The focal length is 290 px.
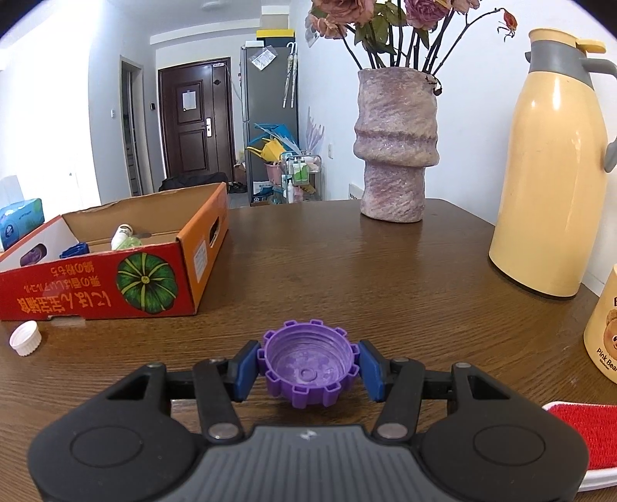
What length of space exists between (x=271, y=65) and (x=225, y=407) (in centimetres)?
304.9

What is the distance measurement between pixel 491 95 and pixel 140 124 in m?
4.083

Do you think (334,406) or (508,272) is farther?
(508,272)

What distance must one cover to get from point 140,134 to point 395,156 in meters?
4.021

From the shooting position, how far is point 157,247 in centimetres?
19.6

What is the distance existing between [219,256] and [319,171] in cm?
167.7

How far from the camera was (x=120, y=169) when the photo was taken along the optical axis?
98.43 inches

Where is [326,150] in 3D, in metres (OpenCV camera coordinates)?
(0.109, -0.836, 1.741)

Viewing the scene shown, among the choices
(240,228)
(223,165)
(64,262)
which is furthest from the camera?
(223,165)

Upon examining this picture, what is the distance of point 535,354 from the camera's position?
17.5cm

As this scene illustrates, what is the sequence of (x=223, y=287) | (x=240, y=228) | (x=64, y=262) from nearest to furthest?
1. (x=64, y=262)
2. (x=223, y=287)
3. (x=240, y=228)

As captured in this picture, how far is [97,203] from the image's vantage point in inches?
82.28

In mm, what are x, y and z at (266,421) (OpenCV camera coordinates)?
(-25, 81, 149)

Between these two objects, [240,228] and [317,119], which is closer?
[240,228]

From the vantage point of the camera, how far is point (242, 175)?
13.002 feet

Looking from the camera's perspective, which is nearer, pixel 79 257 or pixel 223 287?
pixel 79 257

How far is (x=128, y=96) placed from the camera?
2558 millimetres

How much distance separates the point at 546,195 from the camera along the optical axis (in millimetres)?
211

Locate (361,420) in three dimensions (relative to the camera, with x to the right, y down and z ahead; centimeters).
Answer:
(2.9, 8.1, 14.9)

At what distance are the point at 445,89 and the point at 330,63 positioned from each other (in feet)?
3.782

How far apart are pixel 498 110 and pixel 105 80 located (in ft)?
10.781

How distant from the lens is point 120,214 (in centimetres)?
38.4

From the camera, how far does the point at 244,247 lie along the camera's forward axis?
35.8cm
